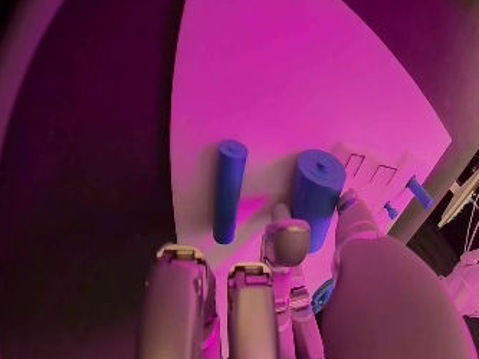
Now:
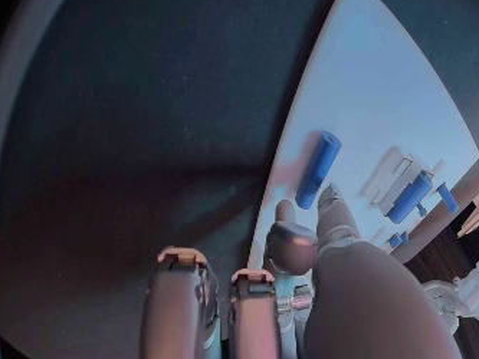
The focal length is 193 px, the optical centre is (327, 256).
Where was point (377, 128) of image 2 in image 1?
[309, 124]
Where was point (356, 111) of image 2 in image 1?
[271, 107]
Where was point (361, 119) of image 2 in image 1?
[283, 116]
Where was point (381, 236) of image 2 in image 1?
hidden
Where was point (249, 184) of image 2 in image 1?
[160, 226]
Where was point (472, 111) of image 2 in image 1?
[435, 88]
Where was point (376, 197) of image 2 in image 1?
hidden
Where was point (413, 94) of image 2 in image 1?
[352, 71]
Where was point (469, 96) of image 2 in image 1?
[429, 70]
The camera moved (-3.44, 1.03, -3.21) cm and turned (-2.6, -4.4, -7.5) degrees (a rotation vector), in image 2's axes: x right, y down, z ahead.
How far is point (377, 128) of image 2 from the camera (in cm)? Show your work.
Same point in image 1: (309, 124)
Lens distortion: too large to triangulate
Depth ≈ 14.2 cm
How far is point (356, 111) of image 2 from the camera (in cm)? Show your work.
Same point in image 1: (271, 107)
Lens distortion: too large to triangulate
Depth ≈ 12.1 cm
